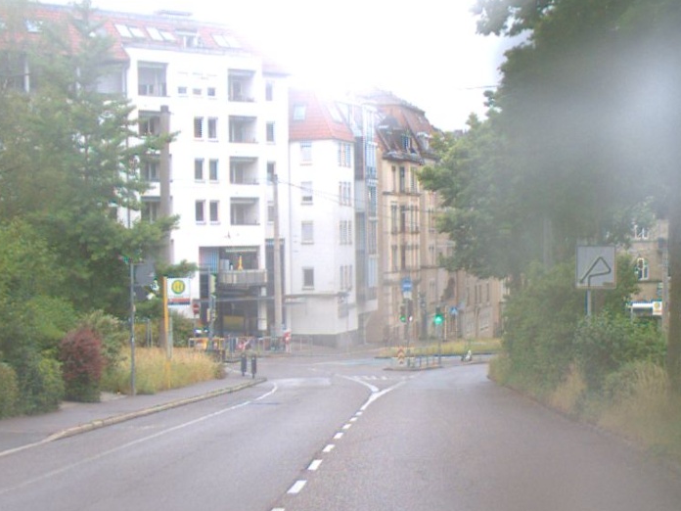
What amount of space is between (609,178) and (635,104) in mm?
9402

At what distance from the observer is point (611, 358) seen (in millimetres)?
29609

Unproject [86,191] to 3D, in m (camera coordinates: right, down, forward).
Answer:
(-9.42, -2.24, 59.80)

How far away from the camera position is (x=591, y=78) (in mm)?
23381

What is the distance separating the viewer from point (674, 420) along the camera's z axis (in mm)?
22740

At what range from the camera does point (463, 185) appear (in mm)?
53896

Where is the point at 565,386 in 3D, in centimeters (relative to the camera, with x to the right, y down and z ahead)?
(493, 273, 3437)

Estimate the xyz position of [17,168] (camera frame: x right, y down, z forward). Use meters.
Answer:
(-13.00, -3.30, 65.19)

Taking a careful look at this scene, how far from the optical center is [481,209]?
173 feet

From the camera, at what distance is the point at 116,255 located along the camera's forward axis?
5883 centimetres

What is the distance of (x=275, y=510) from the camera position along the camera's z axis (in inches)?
563

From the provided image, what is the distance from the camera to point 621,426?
23.8 m

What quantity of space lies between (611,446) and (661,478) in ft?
16.2

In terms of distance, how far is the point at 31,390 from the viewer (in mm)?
32658
